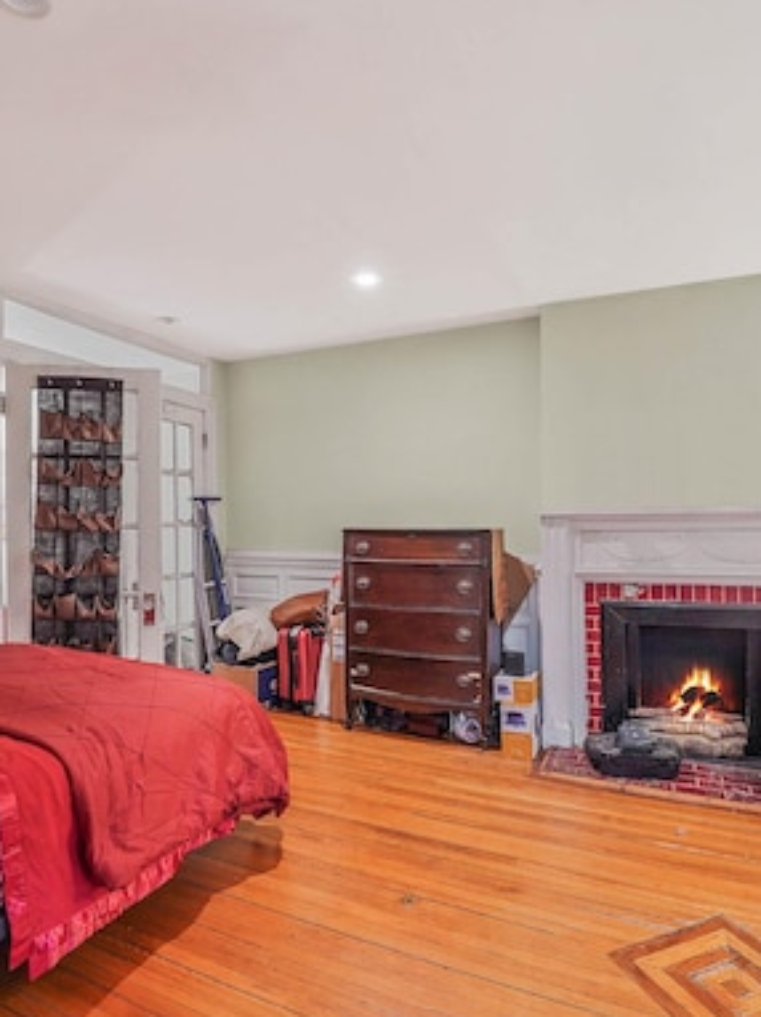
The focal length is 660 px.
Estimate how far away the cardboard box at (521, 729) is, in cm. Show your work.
Opposite edges: (519, 705), (519, 759)
Physical size ≈ 29.7 cm
Apparent size = 759 - 705 = 54 px
Distance from the camera = focal length * physical size / apparent size = 660 * 29.7 / 54 = 363.0 cm
